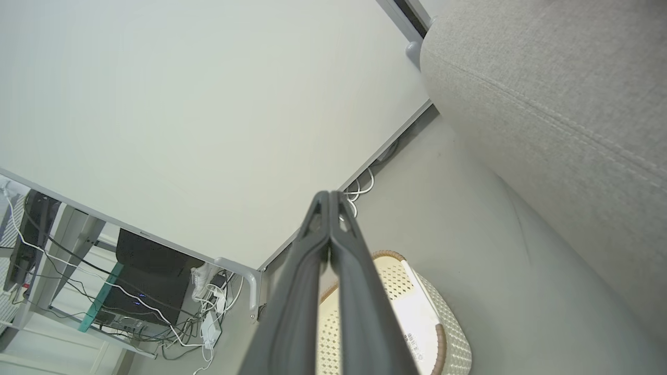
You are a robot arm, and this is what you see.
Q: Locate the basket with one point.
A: (454, 354)
